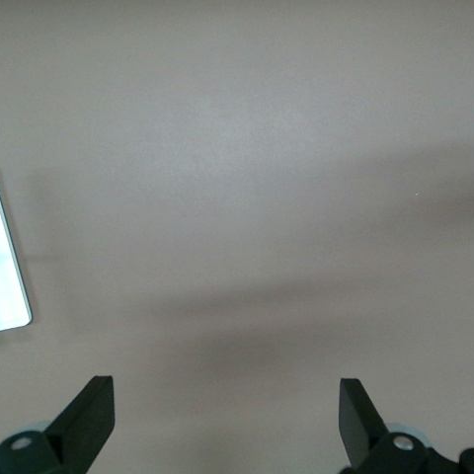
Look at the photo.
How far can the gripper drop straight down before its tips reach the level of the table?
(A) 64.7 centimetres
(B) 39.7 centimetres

(B) 39.7 centimetres

